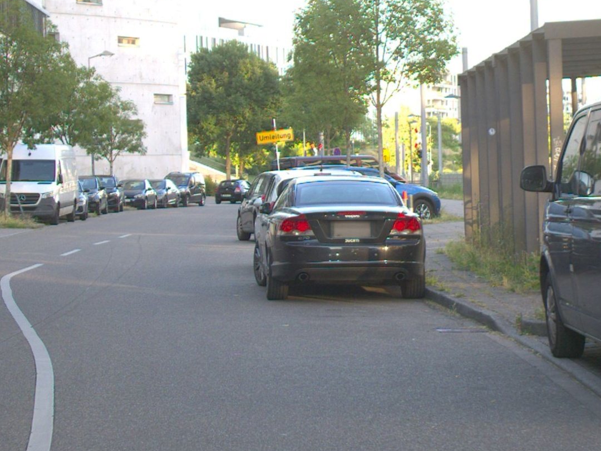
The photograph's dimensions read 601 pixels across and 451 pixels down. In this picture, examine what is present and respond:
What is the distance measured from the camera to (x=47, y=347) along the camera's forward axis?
53.4 ft

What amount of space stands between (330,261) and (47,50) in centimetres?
3594

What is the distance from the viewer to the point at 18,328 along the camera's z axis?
18.1 metres

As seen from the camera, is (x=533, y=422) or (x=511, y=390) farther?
(x=511, y=390)

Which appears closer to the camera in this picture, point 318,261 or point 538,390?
point 538,390

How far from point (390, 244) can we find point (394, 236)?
10 centimetres

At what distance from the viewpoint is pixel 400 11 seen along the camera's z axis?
43.1 m

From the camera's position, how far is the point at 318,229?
68.4 ft

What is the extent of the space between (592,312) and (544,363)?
5.39 ft

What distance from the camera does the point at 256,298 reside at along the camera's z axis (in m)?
22.1

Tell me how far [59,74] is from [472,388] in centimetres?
4383

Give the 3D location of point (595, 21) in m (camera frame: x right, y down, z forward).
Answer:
(3.01, -2.07, 19.44)

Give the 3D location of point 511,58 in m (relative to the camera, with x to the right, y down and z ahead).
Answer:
(2.70, -2.12, 24.34)

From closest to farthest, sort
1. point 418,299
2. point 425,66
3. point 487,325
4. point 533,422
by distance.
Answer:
point 533,422
point 487,325
point 418,299
point 425,66

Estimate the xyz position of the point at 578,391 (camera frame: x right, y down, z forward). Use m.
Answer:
(1.86, 1.10, 12.77)

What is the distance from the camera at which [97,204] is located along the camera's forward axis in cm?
6641

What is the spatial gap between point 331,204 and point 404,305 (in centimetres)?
141

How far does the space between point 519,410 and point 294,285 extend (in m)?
9.92

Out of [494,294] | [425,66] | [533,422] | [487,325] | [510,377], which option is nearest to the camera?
[533,422]

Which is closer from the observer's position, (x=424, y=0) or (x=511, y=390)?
(x=511, y=390)

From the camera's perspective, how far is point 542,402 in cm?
1205

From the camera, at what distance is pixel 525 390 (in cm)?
1275

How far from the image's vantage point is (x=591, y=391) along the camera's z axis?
12.7m
